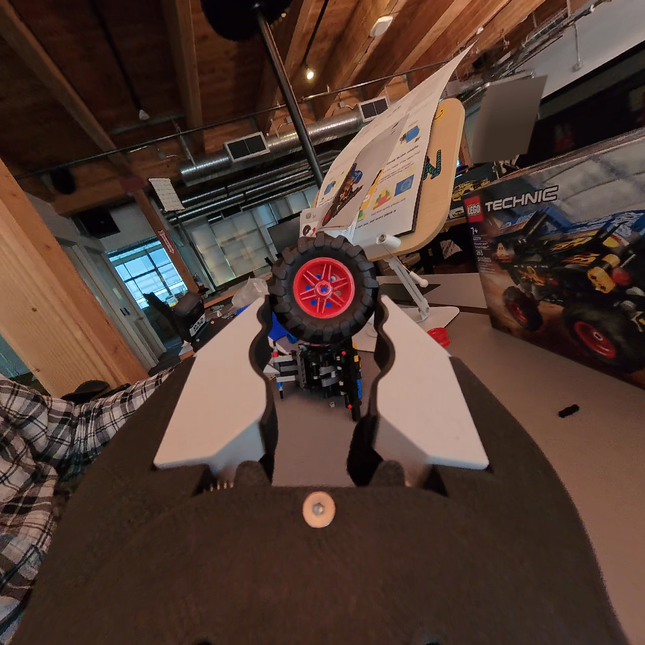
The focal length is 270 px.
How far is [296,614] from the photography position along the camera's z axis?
0.038 meters

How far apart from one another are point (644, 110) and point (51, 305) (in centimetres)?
178.4

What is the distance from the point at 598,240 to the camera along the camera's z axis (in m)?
0.207

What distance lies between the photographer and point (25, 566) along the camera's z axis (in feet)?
0.885

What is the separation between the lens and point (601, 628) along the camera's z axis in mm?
40

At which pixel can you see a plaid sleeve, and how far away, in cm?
[45, 436], 43.3 cm

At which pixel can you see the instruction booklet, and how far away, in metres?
[380, 167], 0.308 metres

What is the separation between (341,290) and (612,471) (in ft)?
0.728

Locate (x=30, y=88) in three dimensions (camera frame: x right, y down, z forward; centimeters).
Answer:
(-299.0, -239.2, 277.0)

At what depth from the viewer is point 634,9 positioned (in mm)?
3865

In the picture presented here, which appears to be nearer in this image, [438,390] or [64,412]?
[438,390]

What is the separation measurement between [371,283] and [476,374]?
256 millimetres

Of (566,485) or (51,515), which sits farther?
(51,515)

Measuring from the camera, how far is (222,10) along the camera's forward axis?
1.077 metres

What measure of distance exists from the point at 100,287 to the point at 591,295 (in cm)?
584.4

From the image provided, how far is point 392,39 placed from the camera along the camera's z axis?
4417mm

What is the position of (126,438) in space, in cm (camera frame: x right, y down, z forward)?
(-4.7, 2.8, 6.5)

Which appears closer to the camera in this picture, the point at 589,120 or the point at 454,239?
the point at 589,120

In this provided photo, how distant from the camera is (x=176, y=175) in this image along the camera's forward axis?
473.0cm
